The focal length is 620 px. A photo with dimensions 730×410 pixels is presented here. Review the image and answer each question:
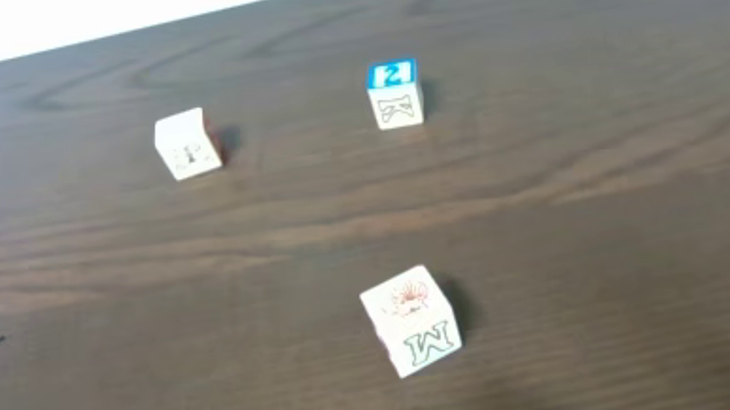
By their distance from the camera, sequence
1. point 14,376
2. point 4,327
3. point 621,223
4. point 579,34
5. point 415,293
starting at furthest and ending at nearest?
point 579,34 → point 4,327 → point 14,376 → point 621,223 → point 415,293

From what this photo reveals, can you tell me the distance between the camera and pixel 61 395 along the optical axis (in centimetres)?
30.3

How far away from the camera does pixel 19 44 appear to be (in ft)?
2.11

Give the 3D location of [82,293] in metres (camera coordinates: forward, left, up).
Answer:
(0.354, 0.152, -0.049)

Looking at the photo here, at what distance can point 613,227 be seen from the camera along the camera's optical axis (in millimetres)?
287

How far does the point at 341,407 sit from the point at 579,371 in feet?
0.33

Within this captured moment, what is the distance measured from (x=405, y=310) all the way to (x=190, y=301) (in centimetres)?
13.0

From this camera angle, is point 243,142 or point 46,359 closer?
point 46,359

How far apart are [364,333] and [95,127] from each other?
0.31m

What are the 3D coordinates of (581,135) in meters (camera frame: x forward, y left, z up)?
(0.344, -0.125, 0.041)

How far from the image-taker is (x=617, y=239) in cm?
28.2

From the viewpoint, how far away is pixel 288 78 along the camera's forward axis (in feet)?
1.56

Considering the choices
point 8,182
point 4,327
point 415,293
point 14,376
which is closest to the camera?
point 415,293

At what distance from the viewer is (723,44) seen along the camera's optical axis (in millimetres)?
372

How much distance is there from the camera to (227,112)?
1.503 ft

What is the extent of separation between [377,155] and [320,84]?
0.10m

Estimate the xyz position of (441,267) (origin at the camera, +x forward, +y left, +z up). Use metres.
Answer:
(0.298, -0.038, -0.031)

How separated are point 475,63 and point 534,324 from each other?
223mm

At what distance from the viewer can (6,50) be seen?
2.126 ft

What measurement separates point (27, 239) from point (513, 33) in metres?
0.35

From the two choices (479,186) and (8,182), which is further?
(8,182)

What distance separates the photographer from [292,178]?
383 mm

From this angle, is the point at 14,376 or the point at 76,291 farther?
the point at 76,291
